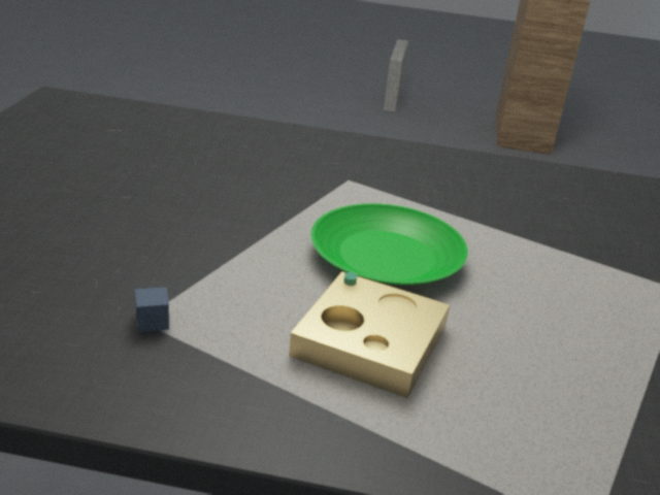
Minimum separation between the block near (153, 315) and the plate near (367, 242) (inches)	6
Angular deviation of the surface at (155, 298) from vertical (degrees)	90
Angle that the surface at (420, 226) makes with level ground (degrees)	29
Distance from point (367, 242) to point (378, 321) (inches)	7
